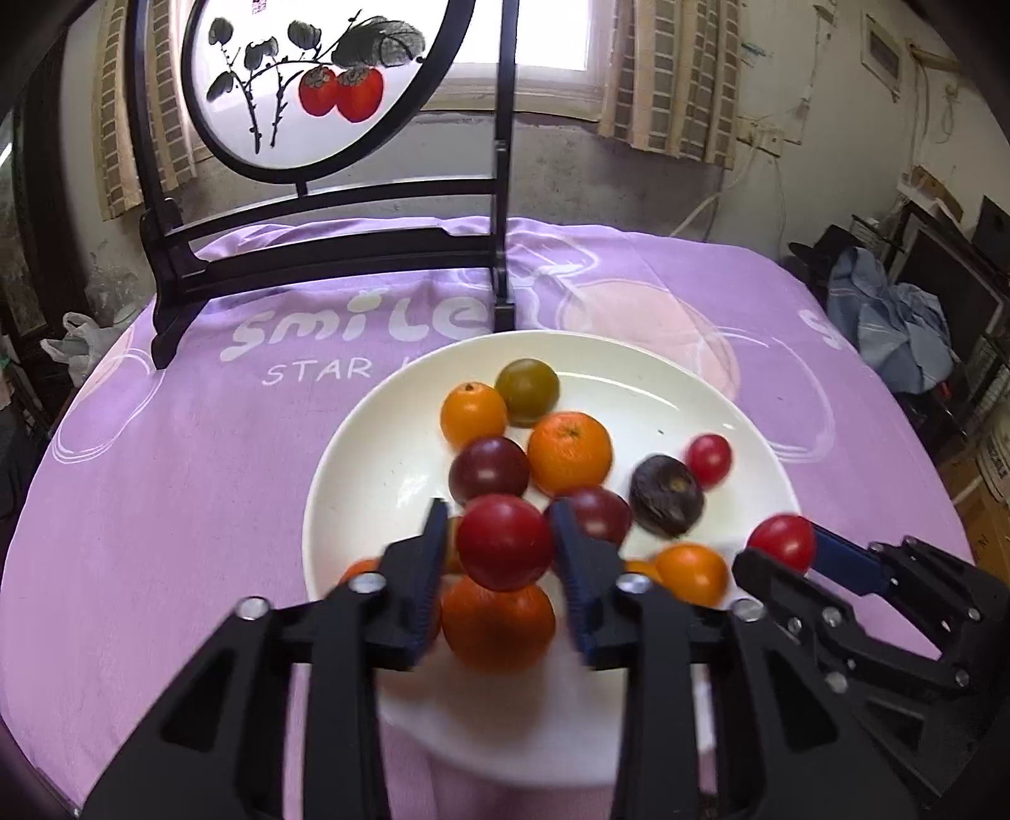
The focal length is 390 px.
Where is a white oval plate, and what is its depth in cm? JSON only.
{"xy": [545, 724], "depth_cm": 12.0}
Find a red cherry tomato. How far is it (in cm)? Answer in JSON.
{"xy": [710, 456], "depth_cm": 19.3}
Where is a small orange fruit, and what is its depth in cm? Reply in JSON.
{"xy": [475, 411], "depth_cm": 19.8}
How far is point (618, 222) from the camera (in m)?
0.910
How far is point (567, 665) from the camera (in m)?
0.142
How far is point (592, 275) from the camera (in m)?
0.359
